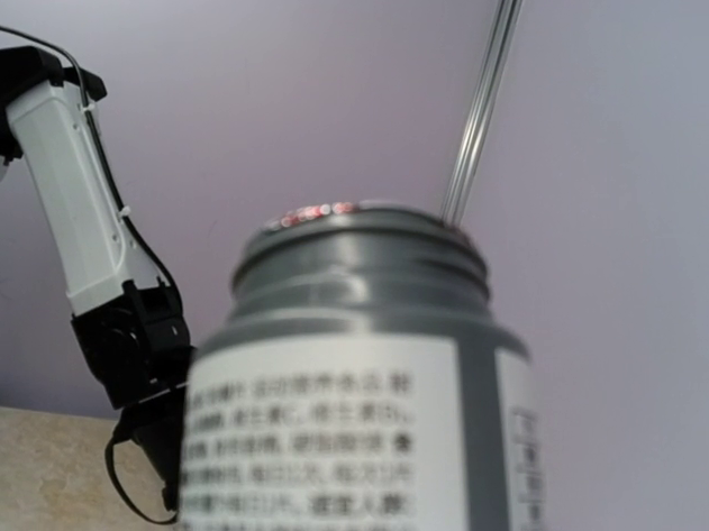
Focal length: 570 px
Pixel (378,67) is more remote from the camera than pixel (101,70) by 20.5 centimeters.
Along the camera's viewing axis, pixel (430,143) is 99.8 centimeters out.
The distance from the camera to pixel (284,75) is 83.5 centimeters.
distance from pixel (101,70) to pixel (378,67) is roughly 43.3 centimeters
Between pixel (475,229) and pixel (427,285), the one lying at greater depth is pixel (475,229).
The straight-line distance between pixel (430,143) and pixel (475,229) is 17.2 centimeters.
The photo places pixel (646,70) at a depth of 74.8 centimeters.
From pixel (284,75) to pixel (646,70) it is 53.2 centimeters.
